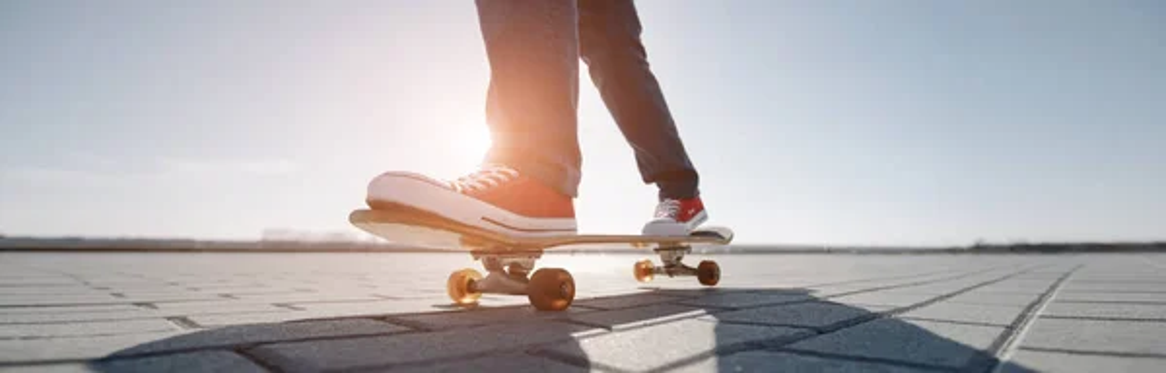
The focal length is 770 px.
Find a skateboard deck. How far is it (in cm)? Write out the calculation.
Pixel: (500, 241)
Edge pixels: (348, 218), (729, 241)
Span in the image = √((729 - 348)² + (241 - 218)²) = 382 px
Real span ≈ 51.5 cm
Depth = focal length × real span / span in the image = 770 × 51.5 / 382 = 103.8 cm
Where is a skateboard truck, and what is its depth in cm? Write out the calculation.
Pixel: (514, 280)
Edge pixels: (449, 274), (574, 286)
Span in the image = √((574 - 449)² + (286 - 274)²) = 126 px
Real span ≈ 18.7 cm
Depth = focal length × real span / span in the image = 770 × 18.7 / 126 = 114.3 cm
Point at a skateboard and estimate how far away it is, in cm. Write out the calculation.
Pixel: (523, 253)
Edge pixels: (348, 218), (718, 269)
Span in the image = √((718 - 348)² + (269 - 218)²) = 373 px
Real span ≈ 54.7 cm
Depth = focal length × real span / span in the image = 770 × 54.7 / 373 = 112.9 cm
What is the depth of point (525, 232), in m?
1.109
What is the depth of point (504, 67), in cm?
113.7
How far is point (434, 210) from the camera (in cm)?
100.2
